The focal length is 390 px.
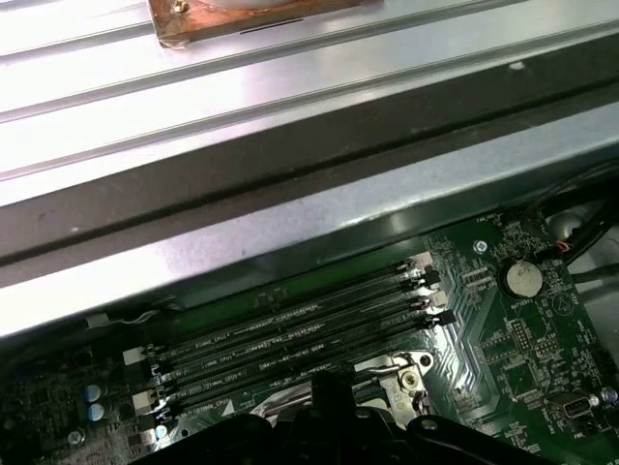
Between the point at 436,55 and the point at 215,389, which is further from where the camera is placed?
the point at 436,55

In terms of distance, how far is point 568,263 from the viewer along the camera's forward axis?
22.8 centimetres

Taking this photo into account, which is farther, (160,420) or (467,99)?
(160,420)

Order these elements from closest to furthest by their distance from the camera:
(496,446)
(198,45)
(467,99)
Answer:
(467,99), (496,446), (198,45)

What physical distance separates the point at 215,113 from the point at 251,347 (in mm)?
147

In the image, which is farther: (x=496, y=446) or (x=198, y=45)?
(x=198, y=45)

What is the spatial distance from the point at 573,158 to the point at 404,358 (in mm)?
155

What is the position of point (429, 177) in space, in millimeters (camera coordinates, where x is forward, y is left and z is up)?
(61, -19, 10)

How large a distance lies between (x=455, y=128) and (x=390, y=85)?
21.3cm

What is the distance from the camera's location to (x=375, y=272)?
20.7 centimetres

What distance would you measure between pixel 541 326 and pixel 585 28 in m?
0.22

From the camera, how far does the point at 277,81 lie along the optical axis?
0.830 feet

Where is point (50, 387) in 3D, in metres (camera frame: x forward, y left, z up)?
(0.191, 0.130, -0.075)

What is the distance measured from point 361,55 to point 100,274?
0.25 m

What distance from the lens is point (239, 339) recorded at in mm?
198

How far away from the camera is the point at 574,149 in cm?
6.3

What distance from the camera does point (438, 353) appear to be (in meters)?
0.20

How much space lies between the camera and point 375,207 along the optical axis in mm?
60

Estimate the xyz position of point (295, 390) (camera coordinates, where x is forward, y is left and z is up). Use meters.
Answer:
(0.194, 0.007, -0.078)

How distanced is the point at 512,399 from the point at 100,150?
0.909 ft

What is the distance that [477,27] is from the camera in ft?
0.88

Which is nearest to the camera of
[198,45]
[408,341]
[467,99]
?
[467,99]

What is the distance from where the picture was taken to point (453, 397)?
0.20 m
